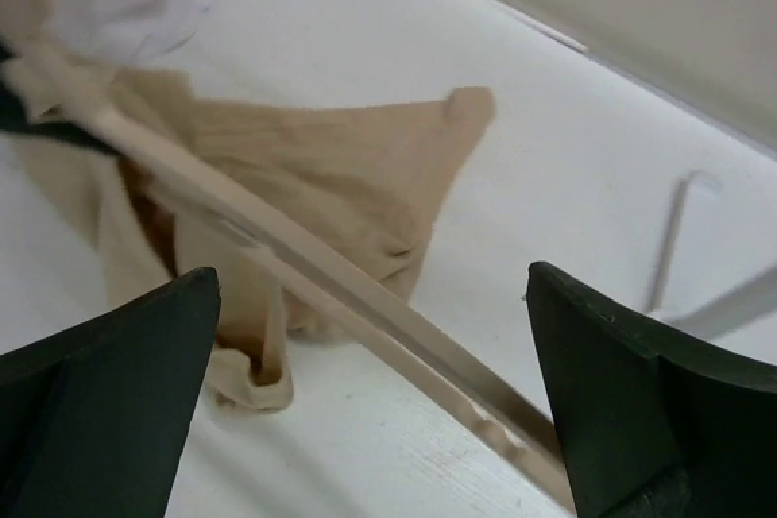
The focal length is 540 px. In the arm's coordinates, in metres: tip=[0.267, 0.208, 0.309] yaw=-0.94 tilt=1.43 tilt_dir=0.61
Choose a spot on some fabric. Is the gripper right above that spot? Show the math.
Fabric: at (363, 176)
Where the gripper would land: (346, 437)
Offset right in the image: about 0.008 m
Offset up in the image: about 0.221 m
Image right, in the arm's axes = (cos(yaw), sin(yaw)) = (cos(-0.94), sin(-0.94)) = (0.590, -0.808)
Image up, in the arm's axes = (-sin(yaw), cos(yaw)) = (0.808, 0.590)
Move = offset right * image right + offset up * image up = 0.008 * (0.590, -0.808) + 0.221 * (0.808, 0.590) = (0.183, 0.124) m
Target = tip + move = (0.267, 0.208) + (0.183, 0.124) = (0.450, 0.332) m
Length of the move = sqrt(0.183^2 + 0.124^2) = 0.221 m
Lined up (within 0.02 m)? 0.221 >= 0.02, so no
